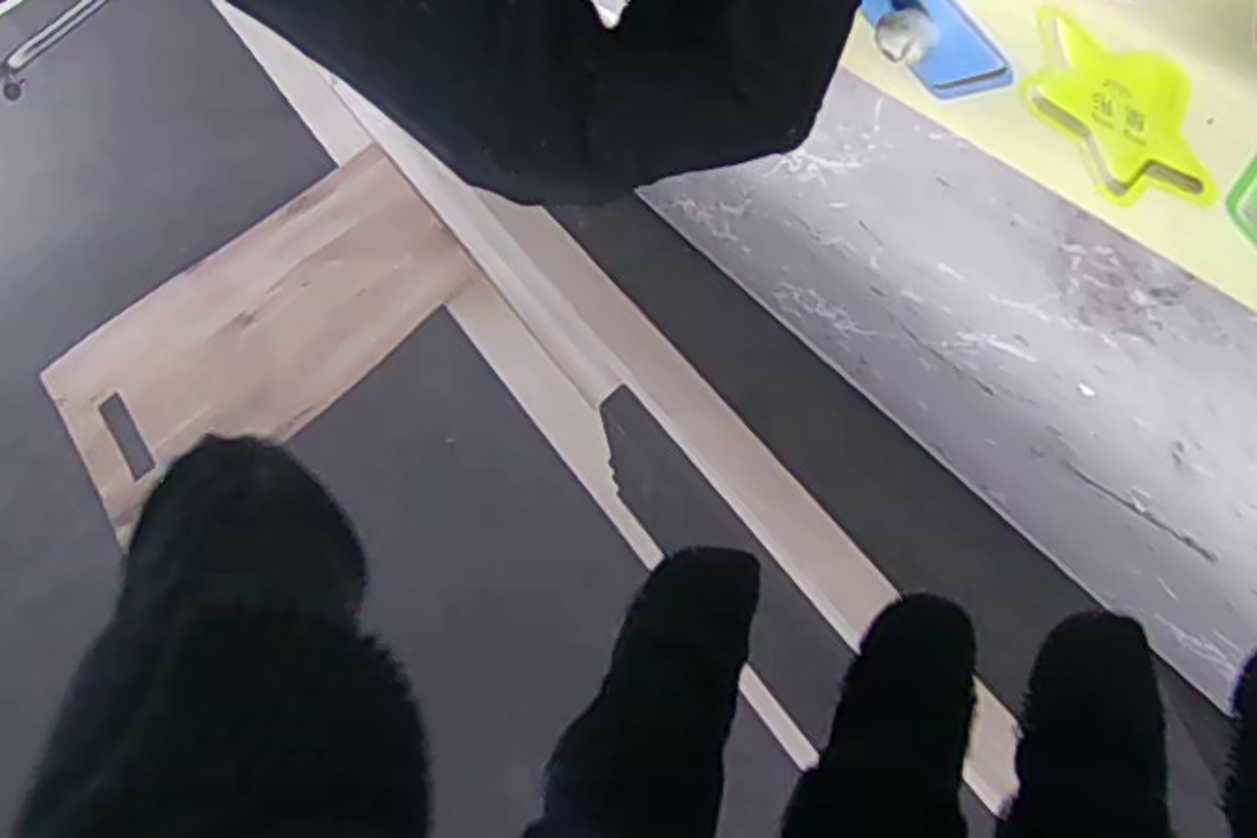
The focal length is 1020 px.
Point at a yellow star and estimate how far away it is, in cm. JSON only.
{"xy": [1111, 96], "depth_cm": 20.8}
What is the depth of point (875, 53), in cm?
27.5
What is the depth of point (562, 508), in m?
0.641
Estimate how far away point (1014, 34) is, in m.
0.220
